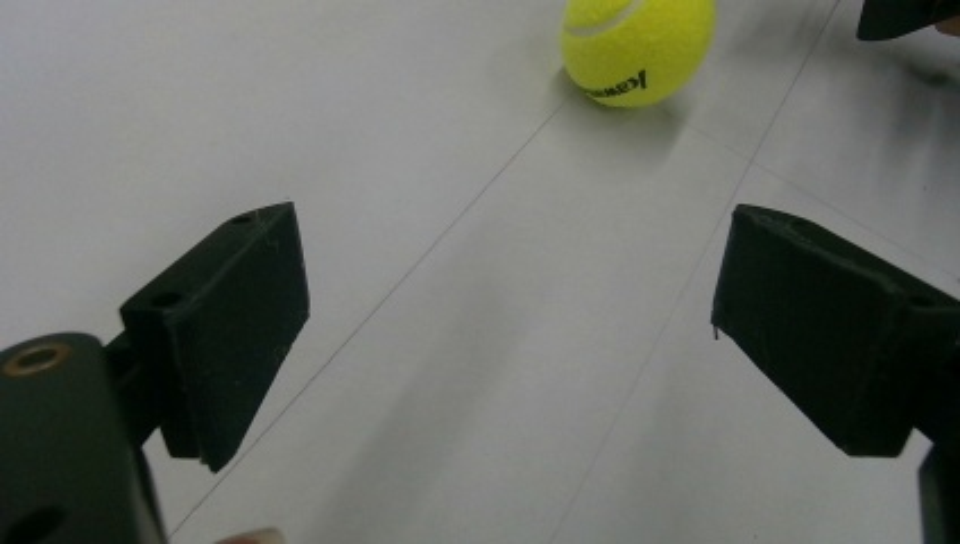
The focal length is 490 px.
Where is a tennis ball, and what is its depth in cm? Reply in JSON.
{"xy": [635, 41], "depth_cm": 19.8}
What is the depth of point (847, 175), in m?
0.248
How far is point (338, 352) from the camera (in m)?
0.168
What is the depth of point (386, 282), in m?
0.183
